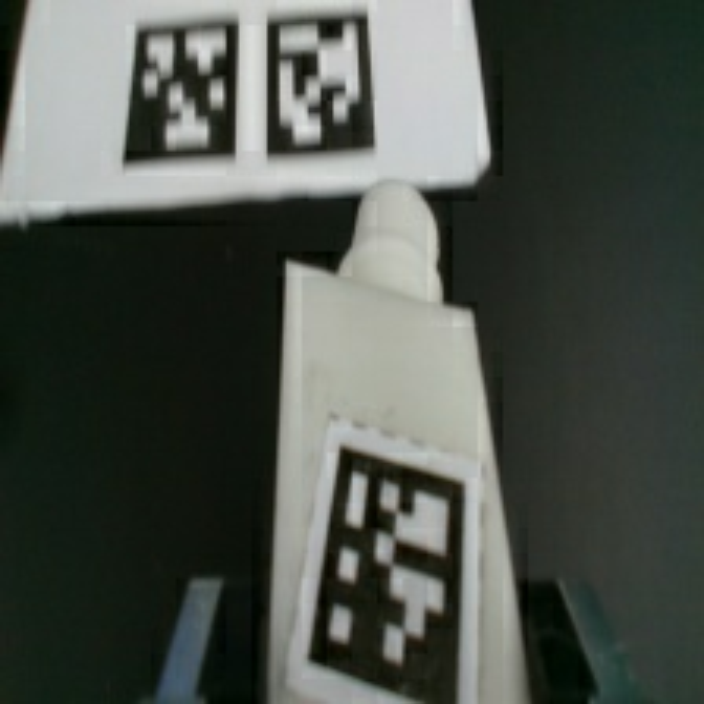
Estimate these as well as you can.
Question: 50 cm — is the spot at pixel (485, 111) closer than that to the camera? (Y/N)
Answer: Y.

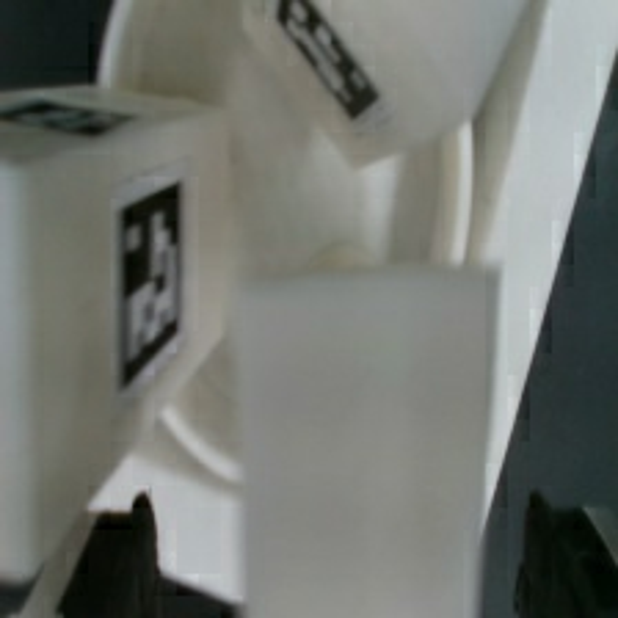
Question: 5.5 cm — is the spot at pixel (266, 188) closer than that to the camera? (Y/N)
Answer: N.

